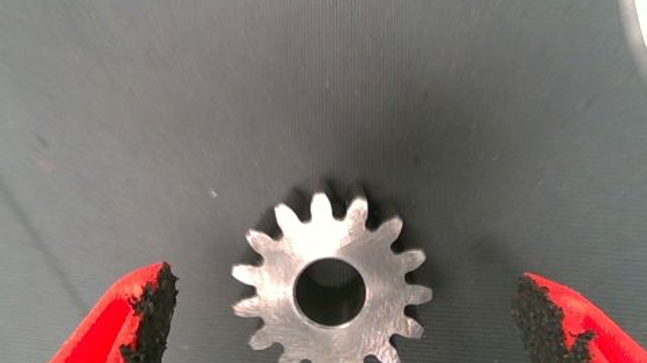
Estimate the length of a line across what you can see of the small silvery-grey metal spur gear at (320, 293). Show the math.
True size ~ 3.5 cm
Edges: (262, 320), (415, 250)
Size in the image = sqrt((415 - 262)**2 + (320 - 250)**2) = 168 px
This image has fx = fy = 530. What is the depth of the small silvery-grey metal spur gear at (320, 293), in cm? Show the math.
Distance = focal length * true size / size in the image = 530 * 3.5 / 168 = 11.0 cm
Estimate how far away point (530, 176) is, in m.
0.126
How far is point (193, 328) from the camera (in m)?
0.135
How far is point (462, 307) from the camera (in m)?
0.131
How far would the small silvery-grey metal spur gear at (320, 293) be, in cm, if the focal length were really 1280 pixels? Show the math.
Distance = focal length * true size / size in the image = 1280 * 3.5 / 168 = 26.7 cm
